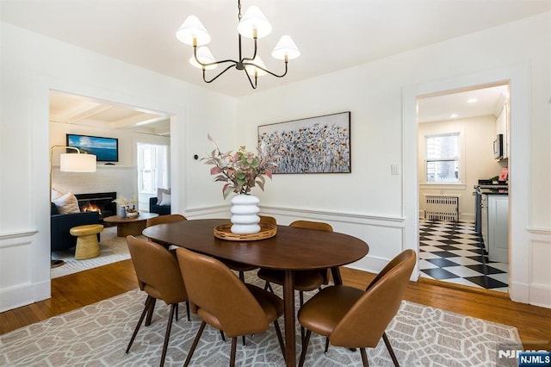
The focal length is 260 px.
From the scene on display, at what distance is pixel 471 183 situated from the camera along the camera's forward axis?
20.0 feet

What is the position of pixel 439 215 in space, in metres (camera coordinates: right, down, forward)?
(4.01, 0.79, 6.40)

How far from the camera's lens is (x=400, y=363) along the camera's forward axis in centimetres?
161

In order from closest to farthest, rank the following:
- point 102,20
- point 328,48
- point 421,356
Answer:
1. point 421,356
2. point 102,20
3. point 328,48

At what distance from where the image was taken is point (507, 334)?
73.7 inches

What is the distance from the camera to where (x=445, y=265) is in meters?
3.32

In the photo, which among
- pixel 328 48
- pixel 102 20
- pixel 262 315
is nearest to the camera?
pixel 262 315

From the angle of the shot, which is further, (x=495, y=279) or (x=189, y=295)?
(x=495, y=279)

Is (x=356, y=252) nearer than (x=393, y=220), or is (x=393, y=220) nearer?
(x=356, y=252)

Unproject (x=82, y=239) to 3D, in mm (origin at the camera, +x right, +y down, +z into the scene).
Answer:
(-2742, 788, 3715)

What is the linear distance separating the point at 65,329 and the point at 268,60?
3.14m

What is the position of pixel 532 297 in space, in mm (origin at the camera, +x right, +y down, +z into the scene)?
(2273, 1009, 2316)

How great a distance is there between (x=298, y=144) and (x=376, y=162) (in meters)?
1.11

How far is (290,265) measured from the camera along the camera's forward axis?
4.21 feet

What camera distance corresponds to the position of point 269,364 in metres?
1.62

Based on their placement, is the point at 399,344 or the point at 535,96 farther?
the point at 535,96

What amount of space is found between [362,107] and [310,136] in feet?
2.49

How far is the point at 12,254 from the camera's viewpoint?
2.34 metres

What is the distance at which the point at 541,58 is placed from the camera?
2258 mm

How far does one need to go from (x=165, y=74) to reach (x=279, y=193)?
2248 mm

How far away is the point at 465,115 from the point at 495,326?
17.6ft

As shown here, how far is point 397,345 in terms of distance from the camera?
178 centimetres

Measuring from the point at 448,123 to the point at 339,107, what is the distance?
4.49 meters
